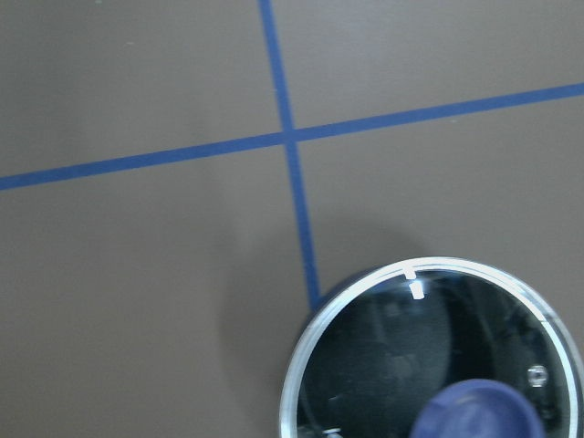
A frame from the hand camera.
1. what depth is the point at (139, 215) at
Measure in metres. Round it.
0.32 m
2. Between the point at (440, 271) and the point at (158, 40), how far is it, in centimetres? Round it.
27 cm
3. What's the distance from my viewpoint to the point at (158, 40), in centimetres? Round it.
33 cm
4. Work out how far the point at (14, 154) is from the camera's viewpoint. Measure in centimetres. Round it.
32 cm
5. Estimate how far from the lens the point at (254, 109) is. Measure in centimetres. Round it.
33 cm
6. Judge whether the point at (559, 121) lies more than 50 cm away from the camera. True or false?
False
